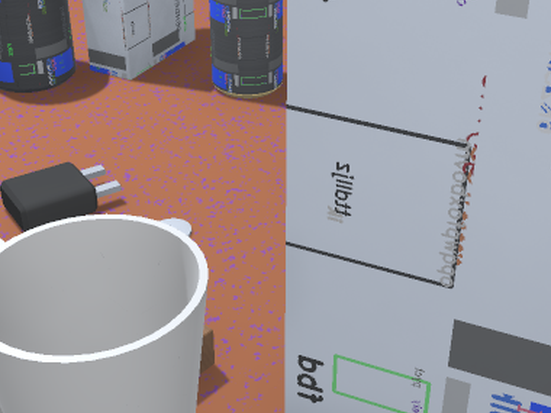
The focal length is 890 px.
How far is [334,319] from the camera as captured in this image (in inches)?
13.44

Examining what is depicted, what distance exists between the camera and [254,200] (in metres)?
0.55

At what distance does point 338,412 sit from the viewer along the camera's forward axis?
0.37 metres

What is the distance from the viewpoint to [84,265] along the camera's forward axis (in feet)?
1.15

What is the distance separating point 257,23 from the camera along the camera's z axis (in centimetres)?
62.7

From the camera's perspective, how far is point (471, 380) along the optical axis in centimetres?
32.7

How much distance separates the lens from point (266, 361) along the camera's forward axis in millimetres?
430

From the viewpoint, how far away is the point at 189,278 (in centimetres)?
33.1
